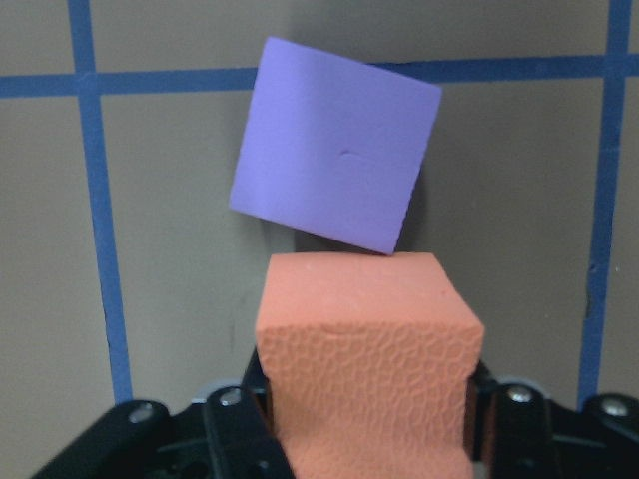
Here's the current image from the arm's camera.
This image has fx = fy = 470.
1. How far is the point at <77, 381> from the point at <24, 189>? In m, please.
0.101
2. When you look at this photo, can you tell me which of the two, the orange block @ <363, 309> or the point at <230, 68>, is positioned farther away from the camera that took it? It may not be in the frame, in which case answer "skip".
point at <230, 68>
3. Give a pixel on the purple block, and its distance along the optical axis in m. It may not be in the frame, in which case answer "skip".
<335, 159>, 0.155 metres
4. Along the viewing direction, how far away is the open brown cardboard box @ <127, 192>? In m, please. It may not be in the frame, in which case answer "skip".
skip
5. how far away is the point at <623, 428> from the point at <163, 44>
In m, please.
0.217
